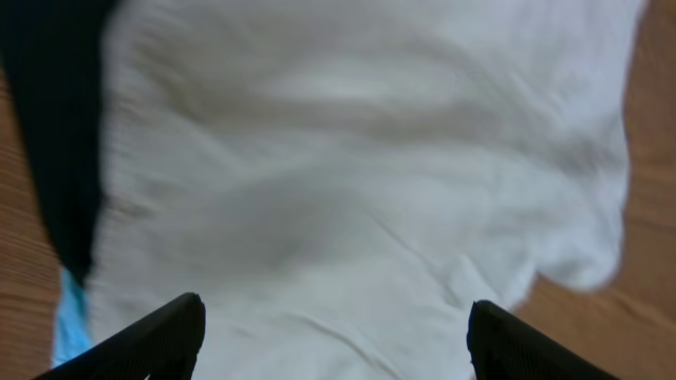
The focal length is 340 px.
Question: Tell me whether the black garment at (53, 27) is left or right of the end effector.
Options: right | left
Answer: left

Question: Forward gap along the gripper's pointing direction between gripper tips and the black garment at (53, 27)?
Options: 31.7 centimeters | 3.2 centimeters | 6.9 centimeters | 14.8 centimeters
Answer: 14.8 centimeters

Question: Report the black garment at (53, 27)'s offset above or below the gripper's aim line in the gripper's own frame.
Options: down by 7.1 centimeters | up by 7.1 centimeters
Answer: up by 7.1 centimeters

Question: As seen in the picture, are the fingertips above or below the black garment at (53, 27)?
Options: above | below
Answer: below

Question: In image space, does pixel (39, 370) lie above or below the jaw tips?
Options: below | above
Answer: below

